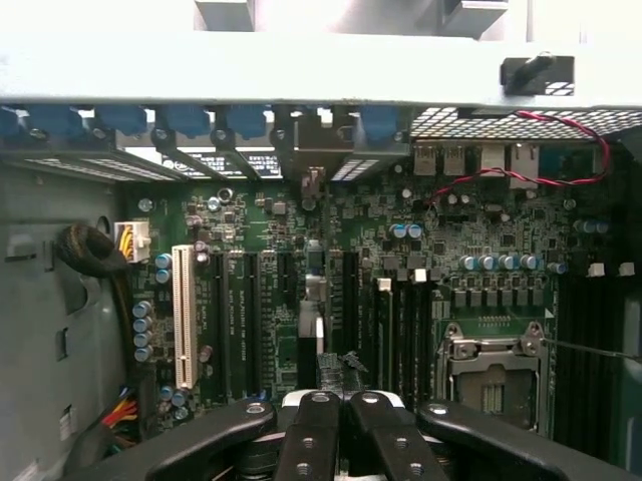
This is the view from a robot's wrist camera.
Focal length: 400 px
Query: Range to the spot at [266, 268]? Reply in plain English.
Result: Approximately 24.8 cm.
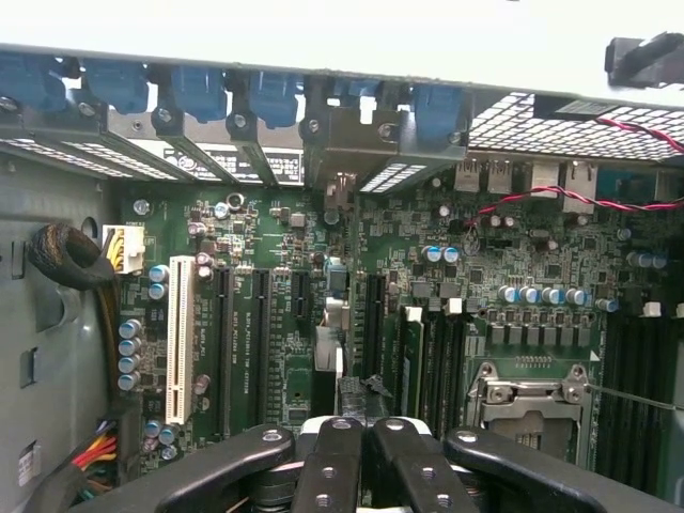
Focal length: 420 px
Query: Range to the spot at [456, 140]? Reply in plain English.
Result: Approximately 12.1 cm.
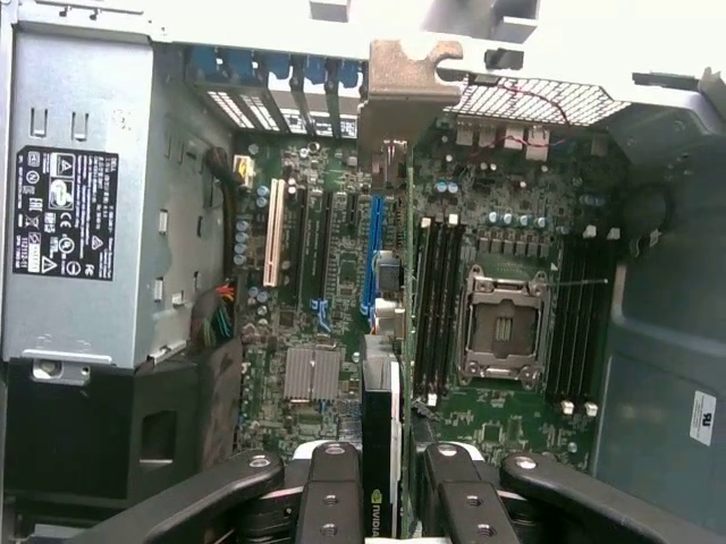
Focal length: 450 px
Query: Range to the spot at [123, 83]? Reply in plain English.
Result: Approximately 21.9 cm.
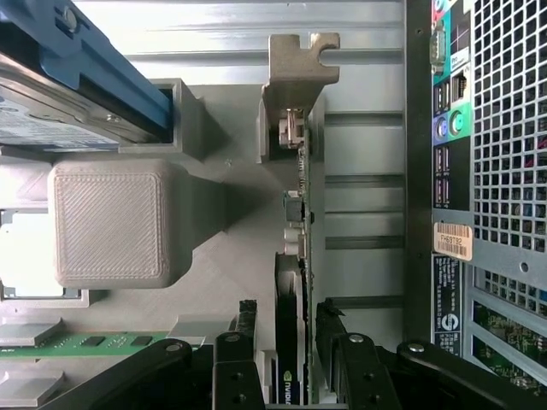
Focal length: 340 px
Query: Range to the spot at [282, 180]? Reply in plain English.
Result: Approximately 21.2 cm.
